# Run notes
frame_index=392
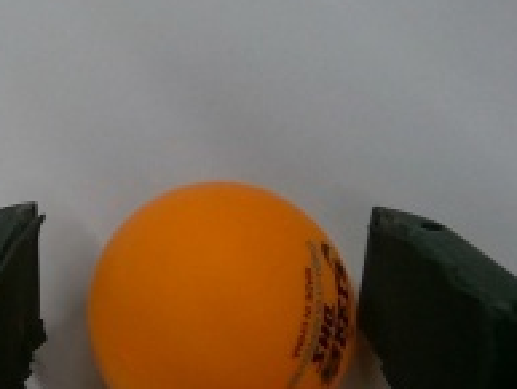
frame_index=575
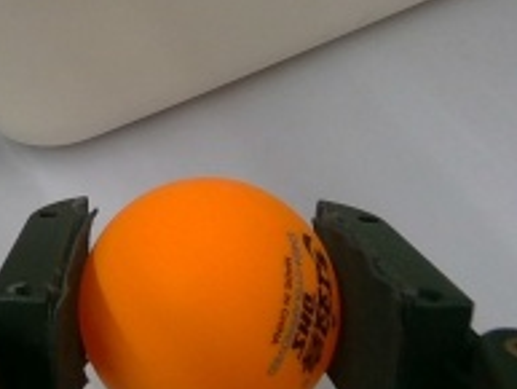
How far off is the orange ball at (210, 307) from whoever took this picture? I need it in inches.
2.5 inches.

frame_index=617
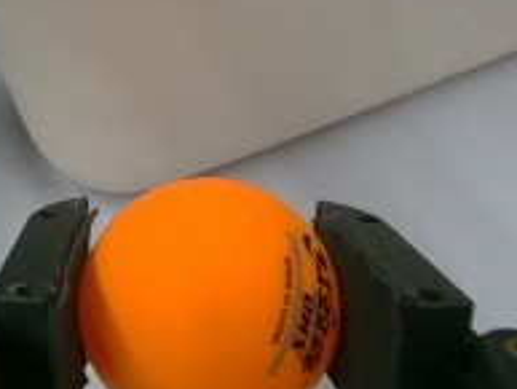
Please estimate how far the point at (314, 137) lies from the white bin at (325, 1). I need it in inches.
2.5 inches.

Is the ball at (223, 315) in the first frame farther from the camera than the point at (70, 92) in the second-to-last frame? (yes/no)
No.

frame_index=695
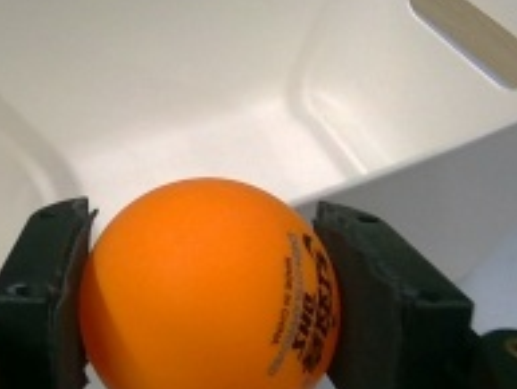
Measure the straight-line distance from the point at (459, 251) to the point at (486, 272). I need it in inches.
2.7 inches.

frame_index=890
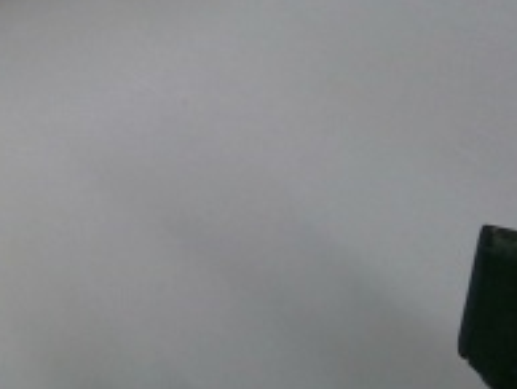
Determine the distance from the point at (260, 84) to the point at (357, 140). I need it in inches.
1.8 inches.

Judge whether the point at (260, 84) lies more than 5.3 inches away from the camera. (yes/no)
Yes.

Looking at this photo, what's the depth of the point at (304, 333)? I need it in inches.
6.6 inches.

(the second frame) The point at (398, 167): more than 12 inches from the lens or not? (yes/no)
No.

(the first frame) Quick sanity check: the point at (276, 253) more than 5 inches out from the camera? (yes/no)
No.

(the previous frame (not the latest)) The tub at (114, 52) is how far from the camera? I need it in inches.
12.5 inches.

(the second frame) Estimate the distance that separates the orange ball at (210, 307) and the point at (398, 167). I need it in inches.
5.5 inches.

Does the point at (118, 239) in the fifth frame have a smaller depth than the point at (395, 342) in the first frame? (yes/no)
No.

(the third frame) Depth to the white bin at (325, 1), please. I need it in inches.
6.0 inches.

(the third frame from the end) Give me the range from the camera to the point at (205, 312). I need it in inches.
2.5 inches.

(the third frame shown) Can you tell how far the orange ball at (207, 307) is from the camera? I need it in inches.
2.6 inches.

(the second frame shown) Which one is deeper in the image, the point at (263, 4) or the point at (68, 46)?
The point at (263, 4).

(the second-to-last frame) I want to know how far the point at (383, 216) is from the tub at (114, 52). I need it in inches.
7.4 inches.

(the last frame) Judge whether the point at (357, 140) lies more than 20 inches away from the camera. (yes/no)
No.

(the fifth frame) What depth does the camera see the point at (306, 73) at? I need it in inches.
9.5 inches.

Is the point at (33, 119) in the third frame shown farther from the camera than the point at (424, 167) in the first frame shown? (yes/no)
Yes.

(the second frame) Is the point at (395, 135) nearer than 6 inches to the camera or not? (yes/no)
No.

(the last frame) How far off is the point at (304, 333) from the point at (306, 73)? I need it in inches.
4.5 inches.

